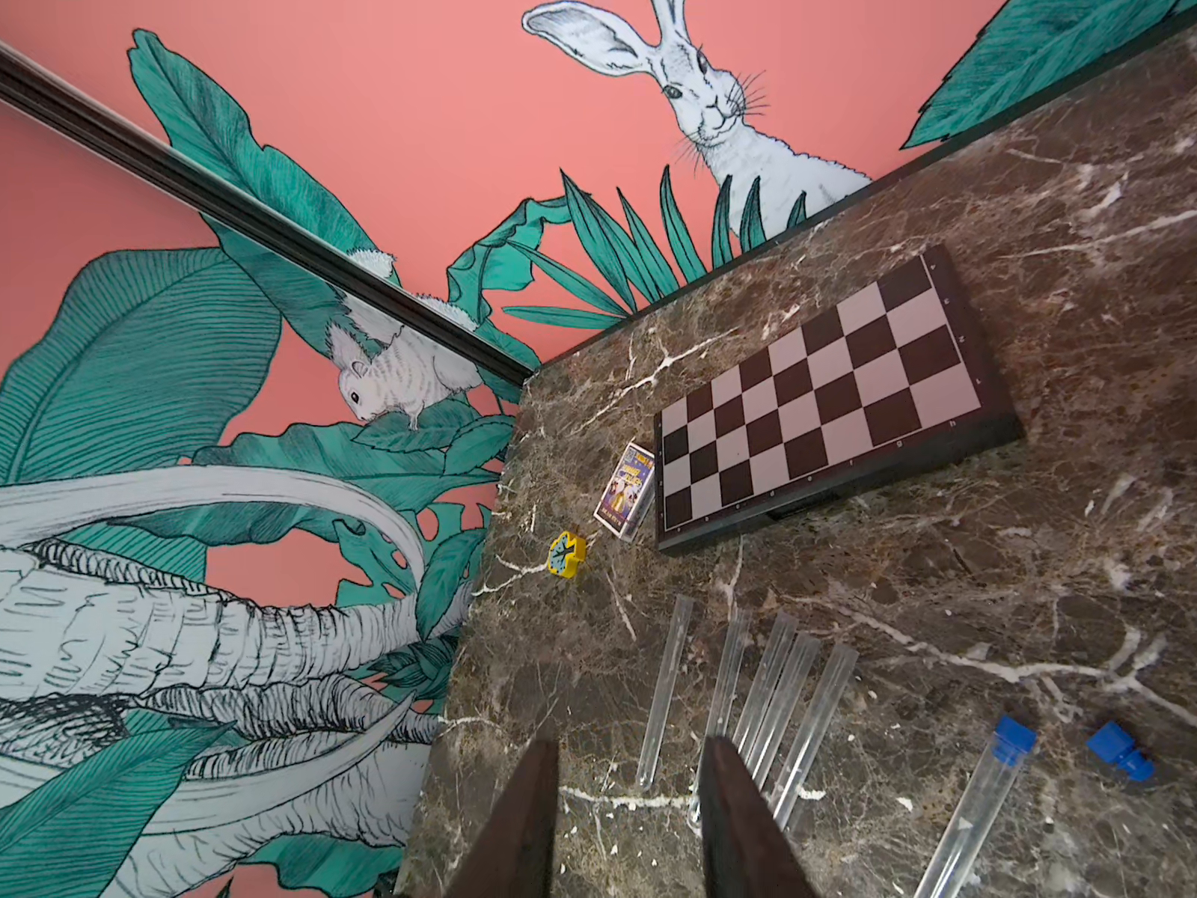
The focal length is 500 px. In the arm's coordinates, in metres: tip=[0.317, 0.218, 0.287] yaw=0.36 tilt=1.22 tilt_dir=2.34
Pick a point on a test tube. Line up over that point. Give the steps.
Test tube: pixel (1000, 765)
Going straight down, the gripper lands at: (1028, 791)
Offset right in the image ≈ -0.007 m
Offset up in the image ≈ 0.011 m
Image right, in the arm's axes = (cos(yaw), sin(yaw)) = (cos(0.36), sin(0.36)) = (0.936, 0.352)
Image up, in the arm's axes = (-sin(yaw), cos(yaw)) = (-0.352, 0.936)
Move = offset right × image right + offset up × image up = -0.007 × (0.936, 0.352) + 0.011 × (-0.352, 0.936) = (-0.010, 0.008) m
Goal = tip + move = (0.317, 0.218) + (-0.010, 0.008) = (0.307, 0.226) m
Length of the move = √((-0.010)² + 0.008²) = 0.013 m
Lined up before moving (within 0.02 m)? 0.013 < 0.02, so yes
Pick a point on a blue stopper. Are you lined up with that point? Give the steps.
Blue stopper: pixel (1109, 743)
Going straight down, the gripper lands at: (1028, 791)
Offset right in the image ≈ 0.041 m
Offset up in the image ≈ 0.017 m
Image right, in the arm's axes = (cos(yaw), sin(yaw)) = (cos(0.36), sin(0.36)) = (0.936, 0.352)
Image up, in the arm's axes = (-sin(yaw), cos(yaw)) = (-0.352, 0.936)
Move = offset right × image right + offset up × image up = 0.041 × (0.936, 0.352) + 0.017 × (-0.352, 0.936) = (0.032, 0.030) m
Goal = tip + move = (0.317, 0.218) + (0.032, 0.030) = (0.349, 0.248) m
Length of the move = √(0.032² + 0.030²) = 0.044 m
Lined up (within 0.02 m)? 0.044 ≥ 0.02, so no
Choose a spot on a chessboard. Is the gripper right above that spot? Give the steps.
Chessboard: pixel (870, 397)
Going straight down, the gripper lands at: (1028, 791)
Offset right in the image ≈ -0.008 m
Offset up in the image ≈ 0.222 m
Image right, in the arm's axes = (cos(yaw), sin(yaw)) = (cos(0.36), sin(0.36)) = (0.936, 0.352)
Image up, in the arm's axes = (-sin(yaw), cos(yaw)) = (-0.352, 0.936)
Move = offset right × image right + offset up × image up = -0.008 × (0.936, 0.352) + 0.222 × (-0.352, 0.936) = (-0.086, 0.205) m
Goal = tip + move = (0.317, 0.218) + (-0.086, 0.205) = (0.231, 0.423) m
Length of the move = √((-0.086)² + 0.205²) = 0.222 m
Lined up (within 0.02 m)? 0.222 ≥ 0.02, so no
